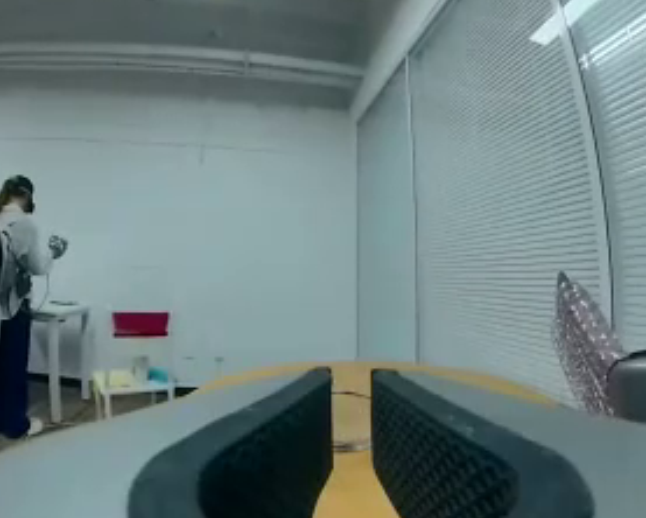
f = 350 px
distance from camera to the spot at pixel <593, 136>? Around 28.4 inches.
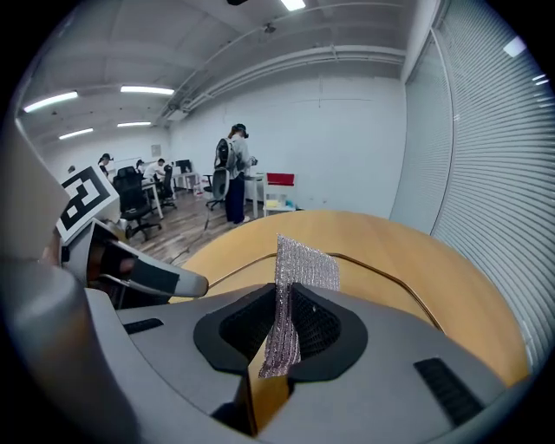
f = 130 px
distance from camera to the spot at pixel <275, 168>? Around 98.6 inches.
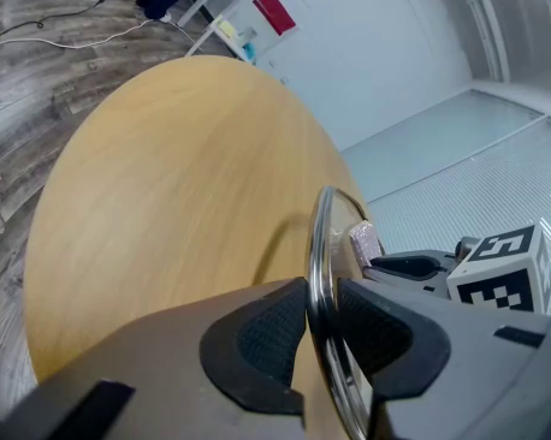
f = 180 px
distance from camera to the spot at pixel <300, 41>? Around 55.6 inches.
